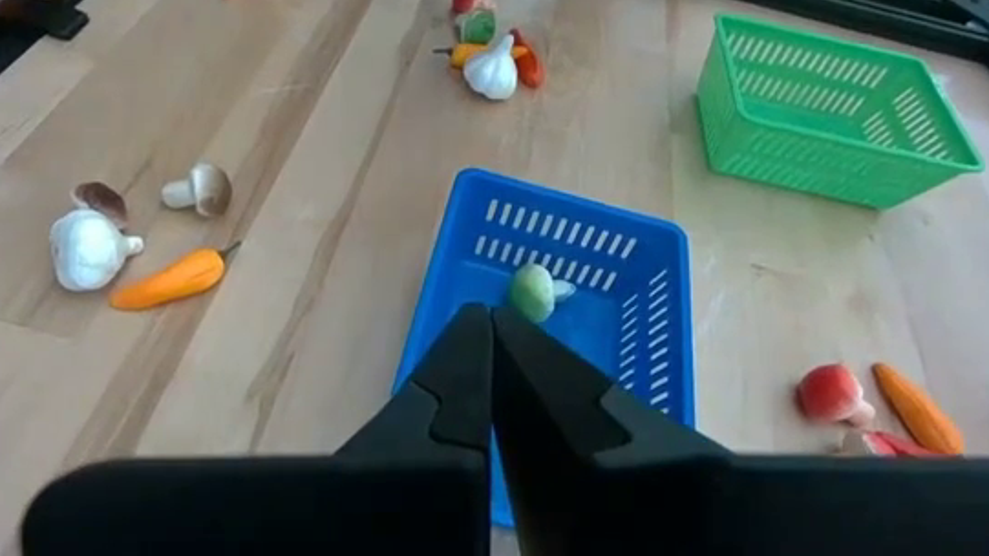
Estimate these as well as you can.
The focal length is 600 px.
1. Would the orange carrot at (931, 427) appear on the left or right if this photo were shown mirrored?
Left
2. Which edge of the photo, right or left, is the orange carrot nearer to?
Right
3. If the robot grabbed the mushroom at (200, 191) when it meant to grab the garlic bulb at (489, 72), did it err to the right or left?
Left
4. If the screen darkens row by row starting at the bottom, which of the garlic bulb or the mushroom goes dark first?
The mushroom
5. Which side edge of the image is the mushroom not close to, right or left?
Right
